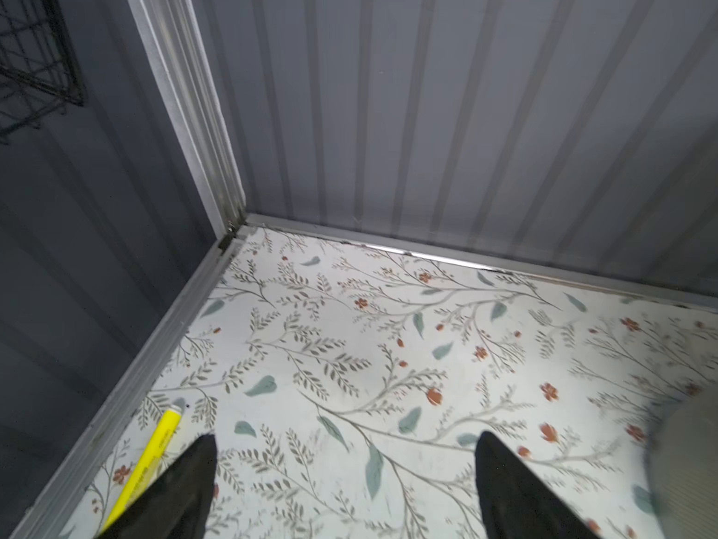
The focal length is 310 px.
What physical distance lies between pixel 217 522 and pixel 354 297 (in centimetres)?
24.0

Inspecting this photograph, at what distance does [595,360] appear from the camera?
0.35 m

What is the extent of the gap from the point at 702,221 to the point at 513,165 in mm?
218

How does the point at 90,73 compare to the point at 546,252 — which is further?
the point at 546,252

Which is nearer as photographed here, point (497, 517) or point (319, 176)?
point (497, 517)

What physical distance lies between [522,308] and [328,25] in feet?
1.19

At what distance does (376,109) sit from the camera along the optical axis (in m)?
0.36

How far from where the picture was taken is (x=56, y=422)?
0.912 feet

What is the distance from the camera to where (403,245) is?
1.496 ft

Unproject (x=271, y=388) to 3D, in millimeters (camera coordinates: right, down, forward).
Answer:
(-90, 113, 312)

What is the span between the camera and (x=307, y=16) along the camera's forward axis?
30.9 cm

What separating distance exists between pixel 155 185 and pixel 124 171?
0.05m

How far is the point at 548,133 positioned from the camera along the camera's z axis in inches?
13.50

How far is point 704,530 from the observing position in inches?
9.21

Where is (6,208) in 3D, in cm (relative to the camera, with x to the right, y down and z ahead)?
(-26.3, -4.2, 21.9)

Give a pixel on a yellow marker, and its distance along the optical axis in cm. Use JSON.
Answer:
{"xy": [154, 447], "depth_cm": 26.1}

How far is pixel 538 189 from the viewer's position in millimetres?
388
